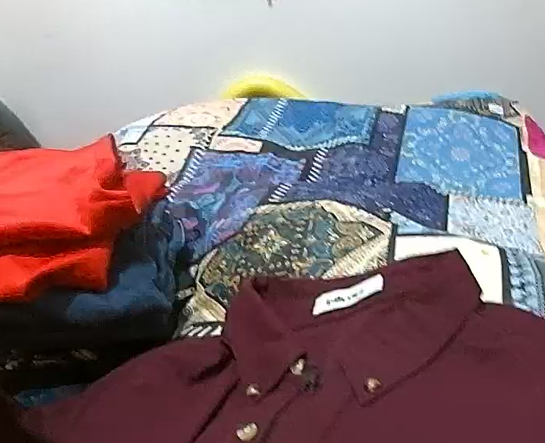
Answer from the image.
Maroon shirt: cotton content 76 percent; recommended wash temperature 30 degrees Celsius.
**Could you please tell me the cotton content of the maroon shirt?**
The maroon shirt's cotton content is 76 percent.

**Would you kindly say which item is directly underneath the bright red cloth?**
A dark blue folded cloth

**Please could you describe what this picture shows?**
A maroon button-up shirt lies in front of a colourful patchwork cover, with red and dark blue folded fabric stacked on the left and a pale wall behind.

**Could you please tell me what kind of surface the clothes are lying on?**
A patchwork-patterned fabric cover

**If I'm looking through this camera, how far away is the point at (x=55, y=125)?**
Close to 170.2cm.

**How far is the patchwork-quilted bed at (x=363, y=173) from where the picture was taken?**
70.7cm from the camera.

